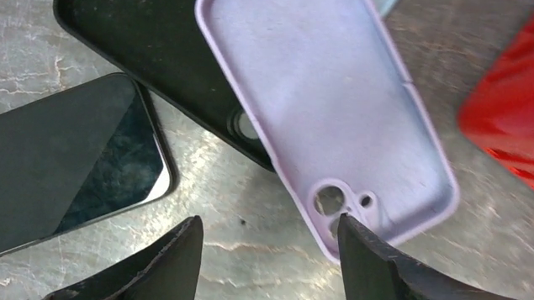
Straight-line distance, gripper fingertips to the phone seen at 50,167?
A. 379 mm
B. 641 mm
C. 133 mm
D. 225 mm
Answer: C. 133 mm
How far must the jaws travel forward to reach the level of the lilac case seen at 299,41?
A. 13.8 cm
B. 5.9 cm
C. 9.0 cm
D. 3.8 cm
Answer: C. 9.0 cm
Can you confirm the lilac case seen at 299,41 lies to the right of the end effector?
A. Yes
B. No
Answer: A. Yes
